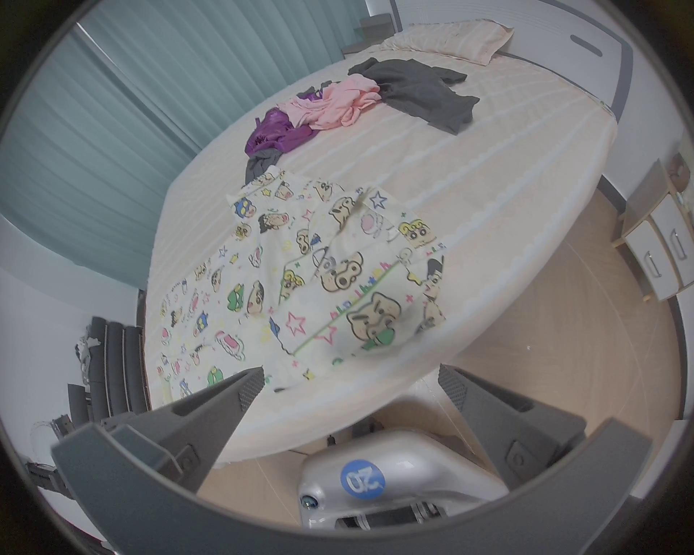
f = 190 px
Input: Tell me how far into the scene the spot at pixel (401,258) sits, measured from the camera.
(1) 129 mm (2) 219 mm (3) 371 mm (4) 76 mm
Output: 2
Input: Between the spot at pixel (470,263) and the spot at pixel (401,258), how far is it?
(1) 84 mm (2) 28 mm (3) 48 mm (4) 16 mm
Output: 1
Input: Distance of the spot at pixel (221,331) from the lens?
(1) 277 mm (2) 167 mm
Output: 1
Input: Which sits in front relative to the camera, the spot at pixel (470,263) or the spot at pixel (250,233)?
(1) the spot at pixel (250,233) (2) the spot at pixel (470,263)
Output: 2
